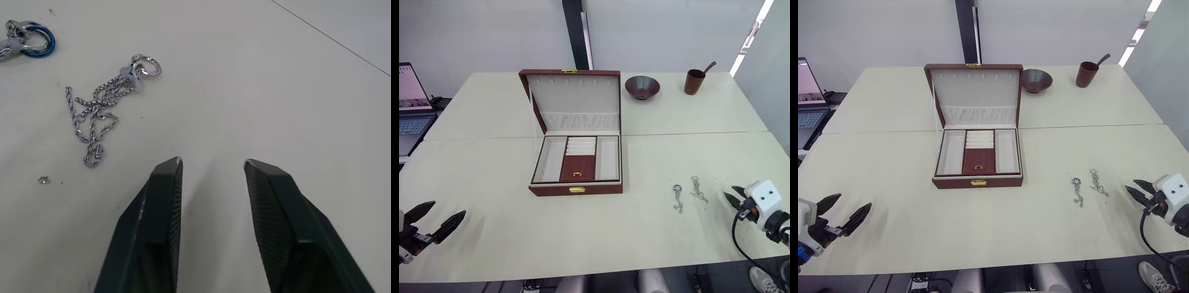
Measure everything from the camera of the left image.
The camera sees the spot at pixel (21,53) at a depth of 13.3 cm.
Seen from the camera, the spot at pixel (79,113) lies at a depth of 12.7 cm.
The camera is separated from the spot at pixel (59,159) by 11.3 cm.
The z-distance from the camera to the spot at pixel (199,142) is 14.0 cm.
